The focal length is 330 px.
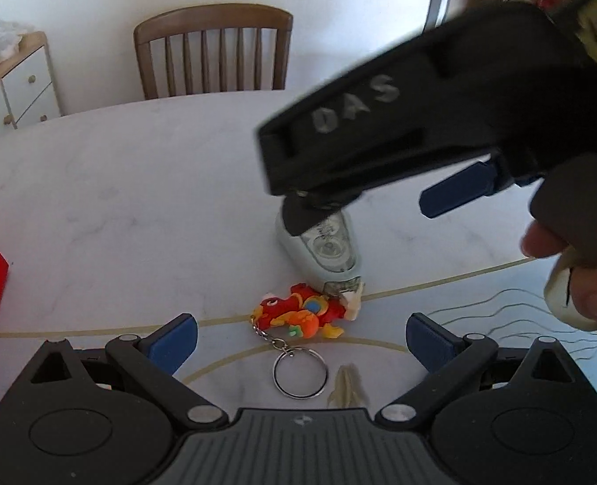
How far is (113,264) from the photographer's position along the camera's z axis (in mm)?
201

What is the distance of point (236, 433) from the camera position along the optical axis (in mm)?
55

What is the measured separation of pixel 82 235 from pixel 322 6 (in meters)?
1.008

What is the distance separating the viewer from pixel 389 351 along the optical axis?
179 mm

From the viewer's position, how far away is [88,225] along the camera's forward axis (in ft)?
0.726

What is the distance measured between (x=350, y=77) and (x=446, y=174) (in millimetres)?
273

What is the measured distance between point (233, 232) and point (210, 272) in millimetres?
37

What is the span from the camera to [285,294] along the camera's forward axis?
0.199 metres

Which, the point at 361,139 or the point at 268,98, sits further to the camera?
the point at 268,98

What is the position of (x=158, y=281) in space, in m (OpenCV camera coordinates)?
(-0.089, 0.025, 0.197)

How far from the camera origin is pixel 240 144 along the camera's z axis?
0.301 meters

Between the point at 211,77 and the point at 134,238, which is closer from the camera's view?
the point at 134,238

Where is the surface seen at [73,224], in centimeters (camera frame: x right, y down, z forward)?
(-18.0, -1.3, 22.0)

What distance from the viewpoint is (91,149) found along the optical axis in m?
0.287

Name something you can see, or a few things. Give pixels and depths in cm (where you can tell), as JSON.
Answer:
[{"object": "metal ring", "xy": [301, 374]}, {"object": "dispenser", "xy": [328, 247], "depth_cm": 19.3}]

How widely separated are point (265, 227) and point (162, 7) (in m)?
0.920

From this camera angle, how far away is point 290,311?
0.178 metres

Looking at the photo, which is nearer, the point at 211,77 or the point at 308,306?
the point at 308,306
